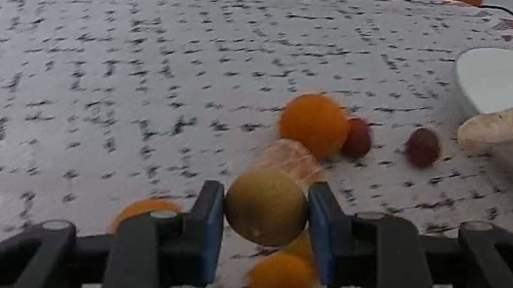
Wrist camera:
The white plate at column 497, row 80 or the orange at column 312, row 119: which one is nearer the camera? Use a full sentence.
Comparing the white plate at column 497, row 80 and the orange at column 312, row 119, the smaller distance from the camera belongs to the orange.
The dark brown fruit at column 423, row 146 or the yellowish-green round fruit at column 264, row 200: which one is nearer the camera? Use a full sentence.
Comparing the dark brown fruit at column 423, row 146 and the yellowish-green round fruit at column 264, row 200, the smaller distance from the camera belongs to the yellowish-green round fruit.
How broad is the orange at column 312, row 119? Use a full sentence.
In reality, the orange at column 312, row 119 is 4.1 cm wide.
